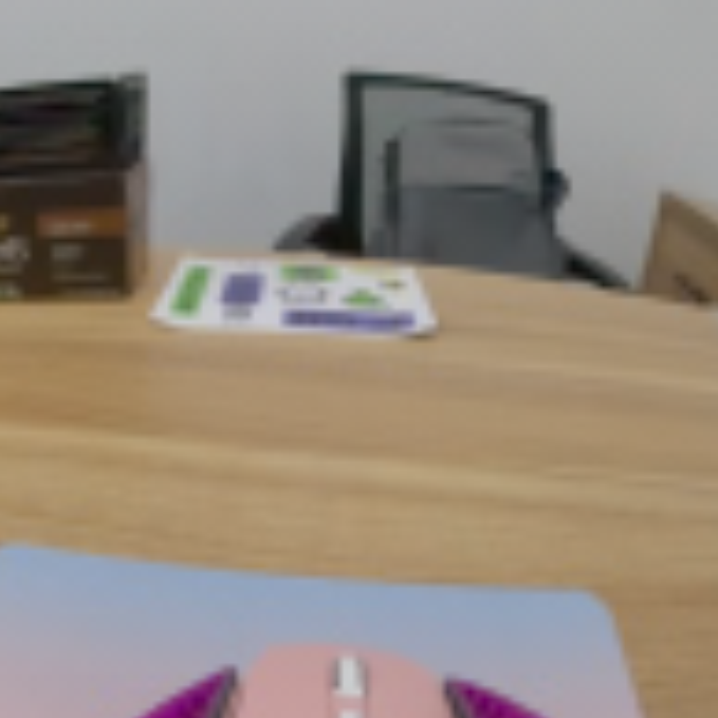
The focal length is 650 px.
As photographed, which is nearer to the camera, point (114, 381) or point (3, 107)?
point (114, 381)

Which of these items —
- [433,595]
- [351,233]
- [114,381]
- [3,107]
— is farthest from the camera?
[351,233]

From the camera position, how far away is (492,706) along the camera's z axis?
0.425ft

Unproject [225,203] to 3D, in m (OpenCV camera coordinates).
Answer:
(-0.350, -0.422, 1.677)

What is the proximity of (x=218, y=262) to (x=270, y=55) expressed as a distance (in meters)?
1.173

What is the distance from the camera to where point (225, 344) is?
426 mm

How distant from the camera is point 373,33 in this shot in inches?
58.36

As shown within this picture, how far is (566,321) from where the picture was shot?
0.527 meters

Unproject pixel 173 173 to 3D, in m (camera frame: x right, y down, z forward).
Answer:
(-0.483, -0.503, 1.632)

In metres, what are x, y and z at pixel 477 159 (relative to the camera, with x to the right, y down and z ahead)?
(0.222, -0.377, 1.160)

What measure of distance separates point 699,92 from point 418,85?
907mm

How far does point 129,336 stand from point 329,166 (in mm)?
1314

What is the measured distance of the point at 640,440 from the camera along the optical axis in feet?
1.220

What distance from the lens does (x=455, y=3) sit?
1446mm

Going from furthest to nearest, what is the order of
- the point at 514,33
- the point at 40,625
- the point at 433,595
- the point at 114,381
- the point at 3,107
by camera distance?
the point at 514,33, the point at 3,107, the point at 114,381, the point at 433,595, the point at 40,625

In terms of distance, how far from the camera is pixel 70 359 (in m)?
0.391

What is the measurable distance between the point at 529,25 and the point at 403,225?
0.820m

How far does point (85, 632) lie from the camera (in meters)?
0.208

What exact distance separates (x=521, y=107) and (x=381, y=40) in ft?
1.500

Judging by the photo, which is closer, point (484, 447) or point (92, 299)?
point (484, 447)

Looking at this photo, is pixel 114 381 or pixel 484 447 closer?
pixel 484 447

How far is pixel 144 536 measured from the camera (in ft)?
0.852

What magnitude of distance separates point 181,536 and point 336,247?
105.3cm
